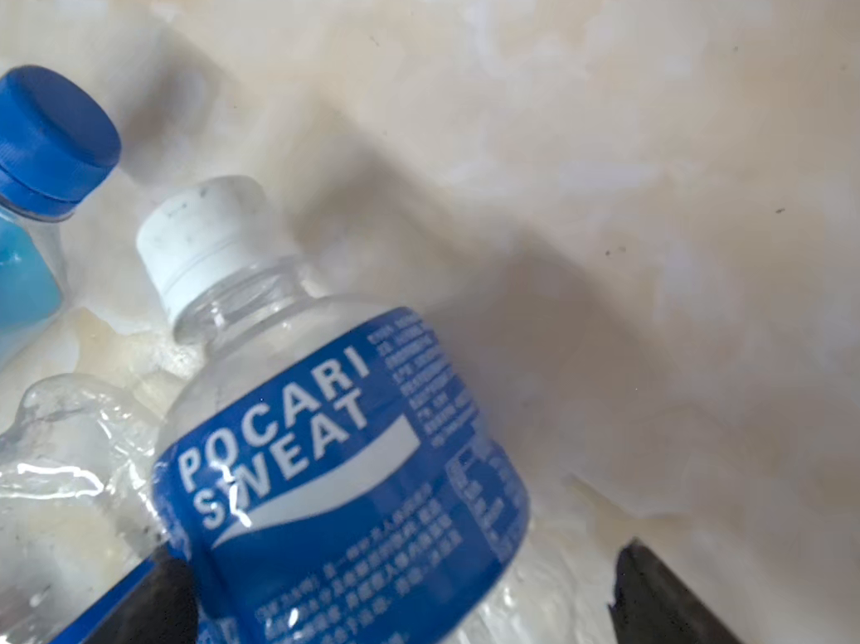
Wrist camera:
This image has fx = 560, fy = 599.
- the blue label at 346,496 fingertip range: 19 millimeters
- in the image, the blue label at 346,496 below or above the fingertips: above
